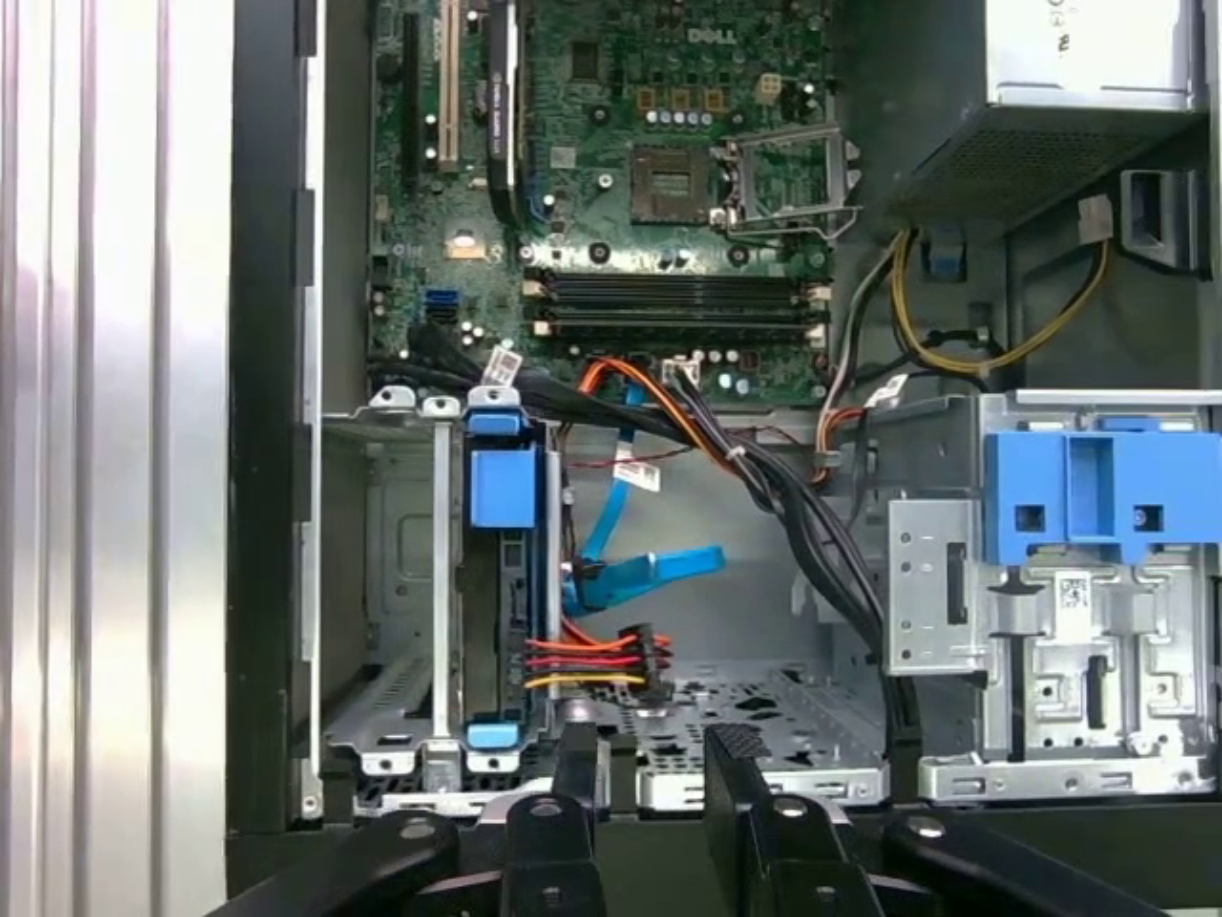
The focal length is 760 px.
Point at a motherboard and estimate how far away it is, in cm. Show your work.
Position in the image: (613, 176)
Opposite edges: (375, 194), (845, 203)
Apparent size = √((845 − 375)² + (203 − 194)²) = 470 px
Real size ≈ 24.4 cm
Distance = focal length × real size / apparent size = 760 × 24.4 / 470 = 39.5 cm
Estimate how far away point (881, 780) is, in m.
0.252
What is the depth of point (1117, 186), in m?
0.279
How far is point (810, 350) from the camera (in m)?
0.410
